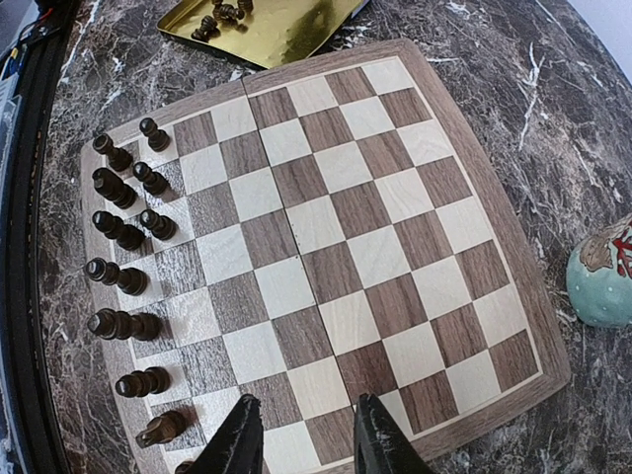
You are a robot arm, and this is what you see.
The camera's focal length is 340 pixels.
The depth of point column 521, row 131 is 24.9 cm.
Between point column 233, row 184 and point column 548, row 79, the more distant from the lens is point column 548, row 79.
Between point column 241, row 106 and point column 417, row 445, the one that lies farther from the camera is point column 241, row 106.
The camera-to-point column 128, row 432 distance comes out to 16.9 cm.
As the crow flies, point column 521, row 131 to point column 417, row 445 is 26.3 cm.
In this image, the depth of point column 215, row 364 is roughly 18.1 cm.
